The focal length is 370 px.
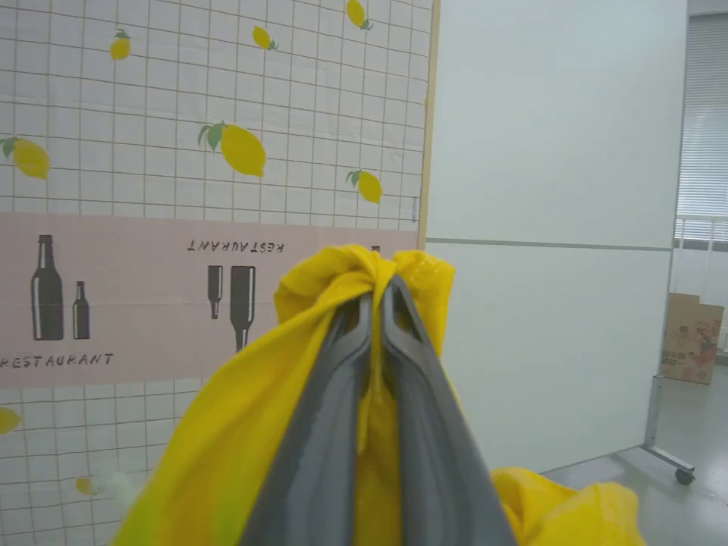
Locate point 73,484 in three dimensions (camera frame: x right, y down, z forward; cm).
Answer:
(-54.7, 40.0, 68.0)

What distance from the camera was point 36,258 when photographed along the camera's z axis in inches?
24.11

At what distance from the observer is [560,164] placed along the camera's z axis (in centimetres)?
88.1

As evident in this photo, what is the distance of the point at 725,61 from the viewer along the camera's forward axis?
2367 mm

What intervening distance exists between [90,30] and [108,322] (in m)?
0.50

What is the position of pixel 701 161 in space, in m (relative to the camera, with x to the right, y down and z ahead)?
(2.366, -0.784, 2.483)

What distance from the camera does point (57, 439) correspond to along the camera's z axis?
66.2cm

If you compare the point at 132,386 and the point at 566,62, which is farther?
the point at 566,62

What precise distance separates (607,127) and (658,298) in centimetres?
59.9

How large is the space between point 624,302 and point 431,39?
3.195ft

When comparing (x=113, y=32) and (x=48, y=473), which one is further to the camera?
(x=48, y=473)

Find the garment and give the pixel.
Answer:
(241, 447)

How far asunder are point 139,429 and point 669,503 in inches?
72.01

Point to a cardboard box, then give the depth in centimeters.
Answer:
[692,337], 190.2 centimeters

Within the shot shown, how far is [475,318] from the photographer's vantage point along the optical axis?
1107mm

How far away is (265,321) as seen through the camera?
29.50 inches

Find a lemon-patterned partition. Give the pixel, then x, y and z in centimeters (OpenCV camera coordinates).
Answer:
(105, 151), at (-44.8, -21.2, 62.1)

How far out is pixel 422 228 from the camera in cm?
77.1

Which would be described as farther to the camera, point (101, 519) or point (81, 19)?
point (101, 519)

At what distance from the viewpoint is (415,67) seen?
777mm

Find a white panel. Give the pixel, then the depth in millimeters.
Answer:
[560,189], 890 millimeters
